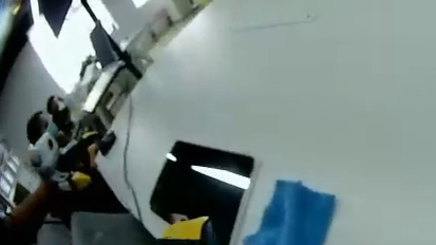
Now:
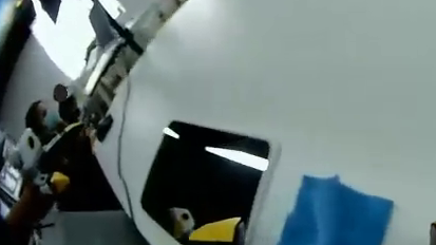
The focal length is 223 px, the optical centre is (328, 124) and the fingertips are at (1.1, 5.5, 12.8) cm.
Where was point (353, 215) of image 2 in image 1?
[309, 207]
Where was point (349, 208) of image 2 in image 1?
[306, 203]
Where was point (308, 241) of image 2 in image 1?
[279, 225]
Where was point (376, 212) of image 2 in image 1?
[324, 205]
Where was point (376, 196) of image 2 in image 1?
[324, 193]
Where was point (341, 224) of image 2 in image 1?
[301, 214]
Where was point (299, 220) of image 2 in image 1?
[273, 210]
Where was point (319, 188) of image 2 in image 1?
[288, 189]
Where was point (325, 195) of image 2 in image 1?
[291, 193]
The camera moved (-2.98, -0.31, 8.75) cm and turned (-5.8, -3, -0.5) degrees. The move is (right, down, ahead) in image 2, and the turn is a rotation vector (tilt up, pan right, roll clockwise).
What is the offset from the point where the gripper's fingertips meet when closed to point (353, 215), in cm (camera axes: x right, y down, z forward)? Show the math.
Same point in image 1: (309, 207)
Lens distortion: small
Without the rotation = (309, 207) rotated by (5.8, 3, 0.5) degrees = (321, 182)
Shift in y = 182 - 215 = -33 px
Pixels from centre = 182 - 124 = 58 px
Depth = (focal length * move down - pixels from centre * move ahead) / shift = (223 * (-0.31) - 58 * 8.75) / (-33) = (-69.13 - 507.5) / (-33) = -576.63 / (-33) = 17.5 cm
Right of the camera ≈ 2.1 cm
Down from the camera ≈ 7.6 cm
Offset = (right, down, depth) - fingertips = (2.1, 7.6, 17.5) - (1.1, 5.5, 12.8) = (1.0, 2.1, 4.7) cm
Would closing now pinch that exact spot? no
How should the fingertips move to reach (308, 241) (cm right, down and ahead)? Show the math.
Same point in image 1: (279, 225)
Lens distortion: significant, but it mostly cancels in the depth
Without the rotation = (279, 225) rotated by (5.8, 3, 0.5) degrees = (292, 198)
Shift in y = 198 - 241 = -43 px
Pixels from centre = 198 - 124 = 74 px
Depth = (focal length * move down - pixels from centre * move ahead) / shift = (223 * (-0.31) - 74 * 8.75) / (-43) = (-69.13 - 647.5) / (-43) = -716.63 / (-43) = 16.7 cm
Right of the camera ≈ -1.6 cm
Down from the camera ≈ 9.7 cm
Offset = (right, down, depth) - fingertips = (-1.6, 9.7, 16.7) - (1.1, 5.5, 12.8) = (-2.7, 4.2, 3.9) cm
Would closing now pinch that exact spot? no
